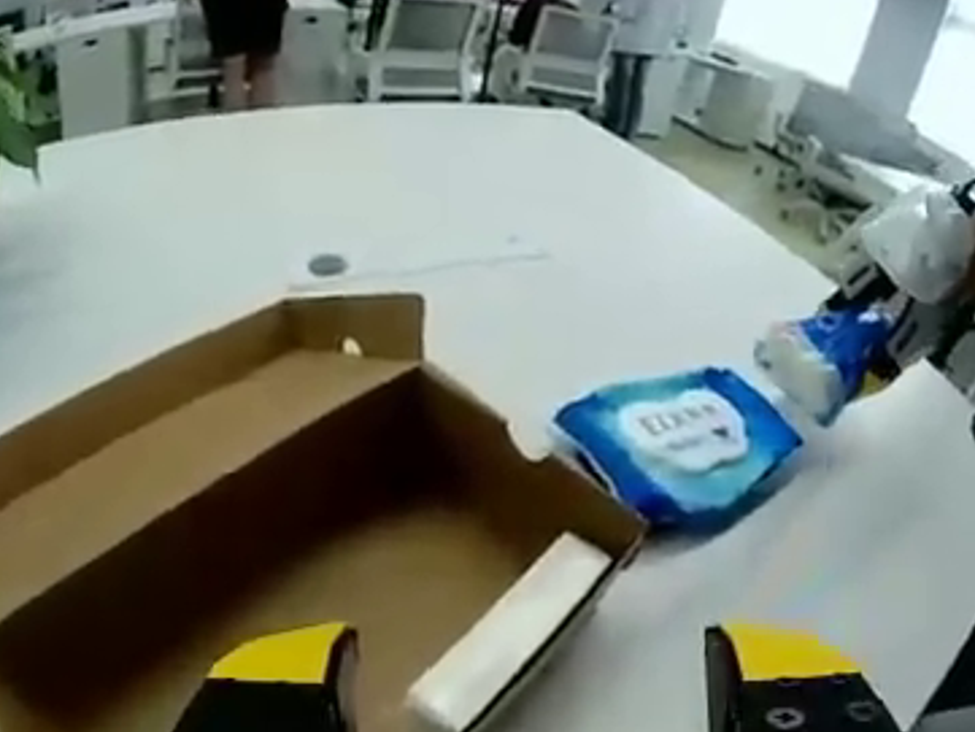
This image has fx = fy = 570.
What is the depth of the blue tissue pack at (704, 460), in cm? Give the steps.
Real span ≈ 12.6 cm
Edge pixels: (626, 383), (749, 505)
Span in pixels = √((749 - 626)² + (505 - 383)²) = 173 px
Distance from the camera = focal length · real span / span in pixels = 570 · 12.6 / 173 = 41.5 cm
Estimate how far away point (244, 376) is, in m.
0.369
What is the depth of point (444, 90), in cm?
242.3
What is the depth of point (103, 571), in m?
0.181
